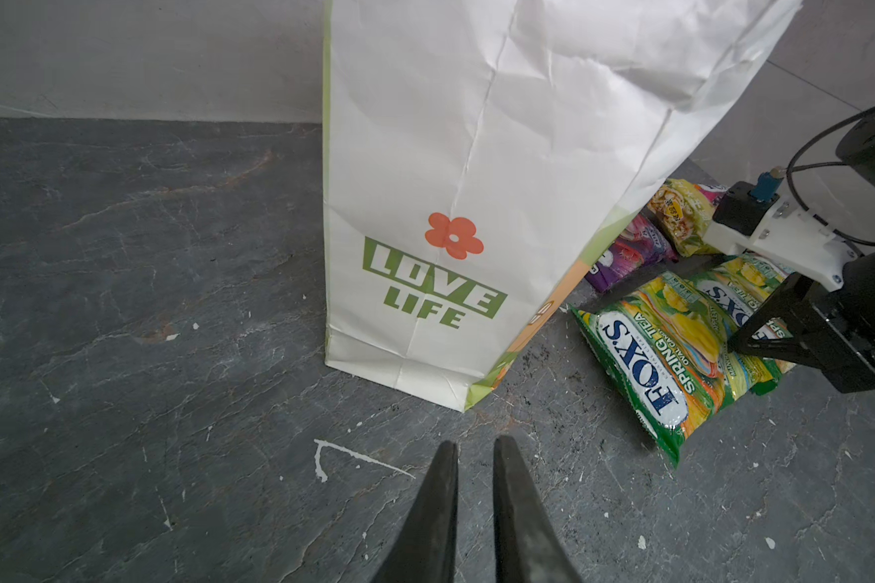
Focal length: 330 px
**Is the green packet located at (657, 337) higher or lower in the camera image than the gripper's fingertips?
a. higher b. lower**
a. higher

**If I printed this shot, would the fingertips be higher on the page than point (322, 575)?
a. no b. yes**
b. yes

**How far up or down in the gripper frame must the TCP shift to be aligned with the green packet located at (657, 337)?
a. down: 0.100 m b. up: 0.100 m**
a. down: 0.100 m

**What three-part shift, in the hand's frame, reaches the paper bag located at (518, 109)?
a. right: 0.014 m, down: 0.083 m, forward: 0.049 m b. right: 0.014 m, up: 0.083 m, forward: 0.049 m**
b. right: 0.014 m, up: 0.083 m, forward: 0.049 m

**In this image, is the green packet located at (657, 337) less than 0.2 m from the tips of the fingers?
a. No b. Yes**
a. No

